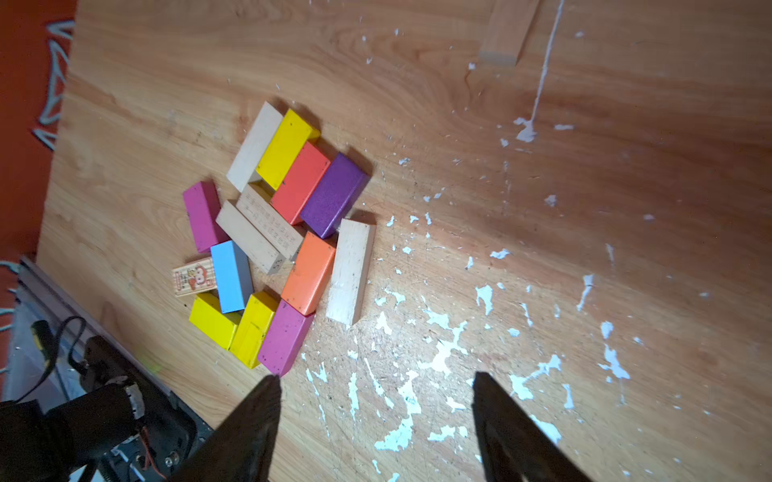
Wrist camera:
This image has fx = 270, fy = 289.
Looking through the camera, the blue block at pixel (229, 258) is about 25.0 centimetres away.
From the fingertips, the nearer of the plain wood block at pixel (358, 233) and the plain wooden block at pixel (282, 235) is the plain wood block.
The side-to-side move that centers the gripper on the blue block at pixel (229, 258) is 13.9 centimetres left.
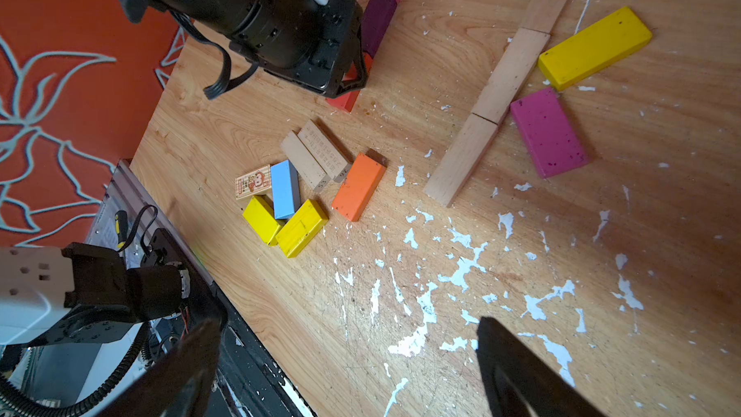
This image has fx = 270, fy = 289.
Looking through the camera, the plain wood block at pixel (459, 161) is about 23.5 centimetres away.
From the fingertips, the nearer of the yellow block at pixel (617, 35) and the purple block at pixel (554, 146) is the purple block.
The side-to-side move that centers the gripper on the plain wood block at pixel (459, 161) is 9.3 centimetres right.
